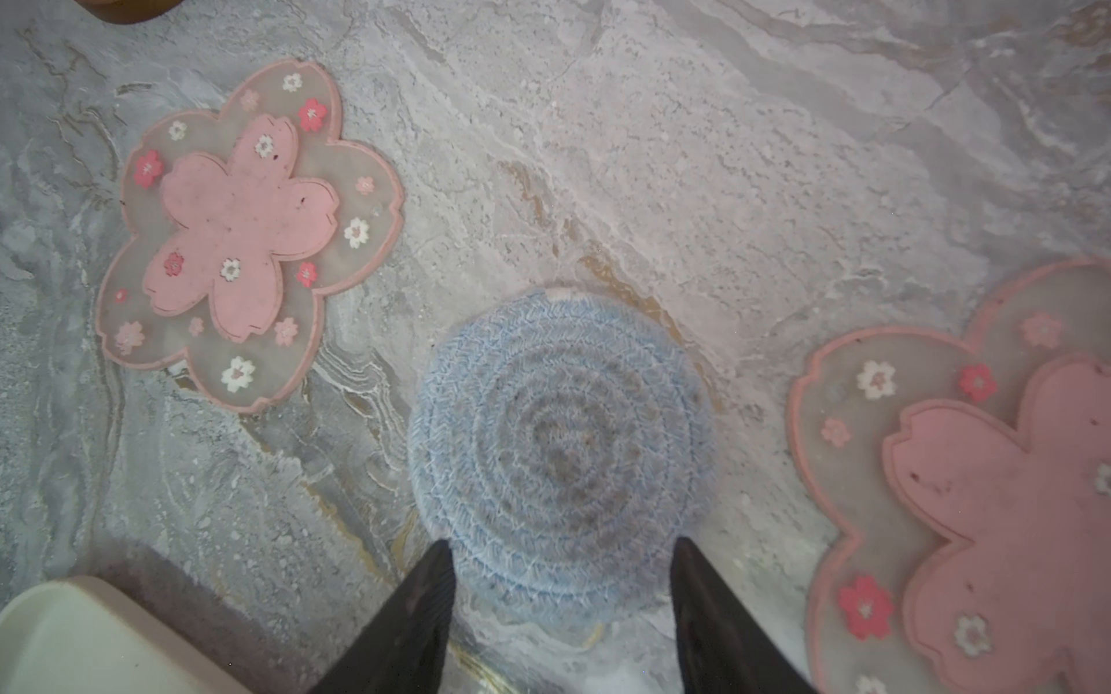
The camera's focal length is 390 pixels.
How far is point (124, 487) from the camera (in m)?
0.167
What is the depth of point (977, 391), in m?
0.121
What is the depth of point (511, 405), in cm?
14.5
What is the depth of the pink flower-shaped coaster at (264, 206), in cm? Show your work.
Real size ≈ 14.5 cm
Edges: (145, 368), (337, 91)
Size in the image = √((337 − 145)² + (368 − 91)²) = 337 px
Depth = focal length × real size / size in the image = 390 × 14.5 / 337 = 16.8 cm
